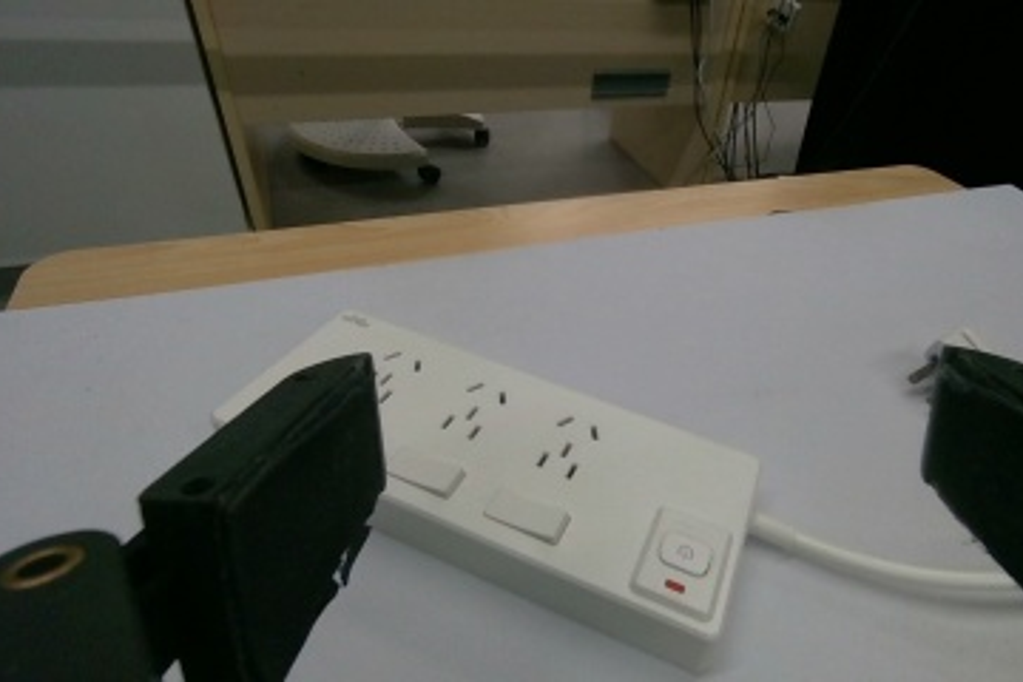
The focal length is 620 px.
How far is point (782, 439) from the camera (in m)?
0.31
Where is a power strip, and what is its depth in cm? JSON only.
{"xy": [564, 495], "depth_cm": 23.6}
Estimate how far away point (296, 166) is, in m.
1.83
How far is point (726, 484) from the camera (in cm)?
25.0
